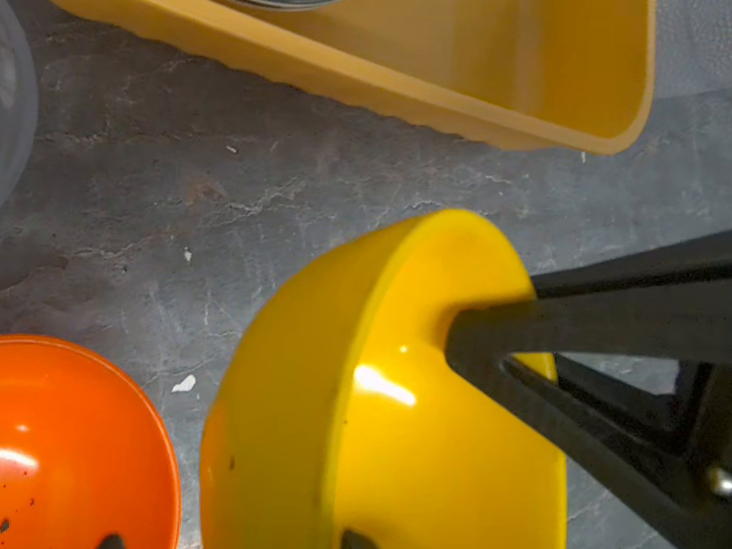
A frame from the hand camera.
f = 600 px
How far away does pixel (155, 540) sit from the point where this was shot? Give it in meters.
approximately 0.21 meters
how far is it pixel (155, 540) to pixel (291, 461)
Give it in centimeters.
approximately 14 centimeters
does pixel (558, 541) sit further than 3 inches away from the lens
yes
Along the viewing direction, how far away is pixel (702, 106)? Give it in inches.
approximately 22 inches
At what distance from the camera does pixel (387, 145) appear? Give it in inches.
approximately 13 inches
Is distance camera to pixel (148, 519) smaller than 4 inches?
no
